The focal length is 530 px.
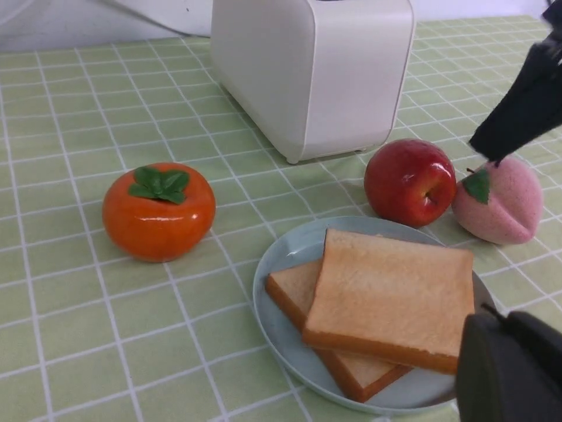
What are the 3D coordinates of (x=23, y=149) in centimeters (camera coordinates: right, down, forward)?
(-24.2, -5.8, 50.6)

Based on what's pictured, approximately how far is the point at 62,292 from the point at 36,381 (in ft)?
0.23

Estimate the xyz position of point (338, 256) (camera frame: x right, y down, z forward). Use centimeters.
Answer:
(4.3, 3.4, 39.3)

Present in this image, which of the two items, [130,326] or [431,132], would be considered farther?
[431,132]

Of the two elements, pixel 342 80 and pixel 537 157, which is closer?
pixel 342 80

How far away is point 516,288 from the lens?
45.9 cm

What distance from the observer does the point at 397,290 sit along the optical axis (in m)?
0.37

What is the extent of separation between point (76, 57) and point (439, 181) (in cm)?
48.8

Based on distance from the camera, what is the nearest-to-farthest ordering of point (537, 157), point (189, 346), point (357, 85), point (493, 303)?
point (189, 346), point (493, 303), point (357, 85), point (537, 157)

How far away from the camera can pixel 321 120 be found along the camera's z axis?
1.602 feet

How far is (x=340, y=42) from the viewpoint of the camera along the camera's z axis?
0.45m

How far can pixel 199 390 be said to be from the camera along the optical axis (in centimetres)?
33.2

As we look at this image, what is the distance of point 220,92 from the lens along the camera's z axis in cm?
65.1

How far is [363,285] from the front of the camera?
1.225ft

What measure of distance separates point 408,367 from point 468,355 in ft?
0.82

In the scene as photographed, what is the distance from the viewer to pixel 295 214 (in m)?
0.48

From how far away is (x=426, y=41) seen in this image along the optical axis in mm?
922

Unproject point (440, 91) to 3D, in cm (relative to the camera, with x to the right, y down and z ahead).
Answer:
(23.1, -17.4, 76.6)

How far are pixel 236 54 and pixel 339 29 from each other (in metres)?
0.16

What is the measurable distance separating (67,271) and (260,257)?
14.6cm

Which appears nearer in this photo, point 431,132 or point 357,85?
point 357,85

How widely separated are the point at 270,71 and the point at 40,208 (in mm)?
239

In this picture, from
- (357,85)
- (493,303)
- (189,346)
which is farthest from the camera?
(357,85)
